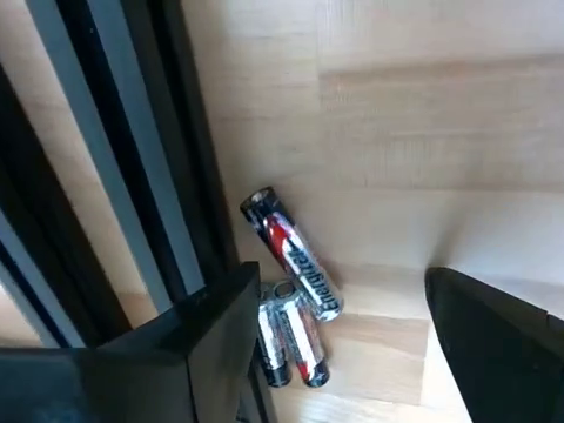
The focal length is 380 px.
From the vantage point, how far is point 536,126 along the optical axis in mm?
80

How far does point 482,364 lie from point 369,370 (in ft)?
0.222

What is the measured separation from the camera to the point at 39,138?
115 mm

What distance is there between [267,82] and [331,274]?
0.059 m

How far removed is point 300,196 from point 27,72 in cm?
7.9

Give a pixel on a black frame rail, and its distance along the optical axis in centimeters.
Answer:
[145, 176], 9.5 centimeters

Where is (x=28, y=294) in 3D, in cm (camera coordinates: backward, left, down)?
(-13.4, 8.7, 2.9)

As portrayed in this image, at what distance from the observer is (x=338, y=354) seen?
135mm

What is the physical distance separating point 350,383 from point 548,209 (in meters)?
0.094

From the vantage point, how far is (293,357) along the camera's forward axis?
13.9 centimetres

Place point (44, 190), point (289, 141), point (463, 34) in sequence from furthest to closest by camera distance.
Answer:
point (44, 190), point (289, 141), point (463, 34)

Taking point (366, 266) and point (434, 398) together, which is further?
point (434, 398)

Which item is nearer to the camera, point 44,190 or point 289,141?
point 289,141

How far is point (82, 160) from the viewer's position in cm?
11.6

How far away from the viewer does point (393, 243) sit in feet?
0.345

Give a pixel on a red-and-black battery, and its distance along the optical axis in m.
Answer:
(294, 269), 0.108 m

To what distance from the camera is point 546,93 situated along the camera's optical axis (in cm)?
7.6

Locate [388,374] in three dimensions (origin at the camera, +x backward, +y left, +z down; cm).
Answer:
(-13.5, -3.9, 5.9)

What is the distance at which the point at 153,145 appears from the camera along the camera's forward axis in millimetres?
86
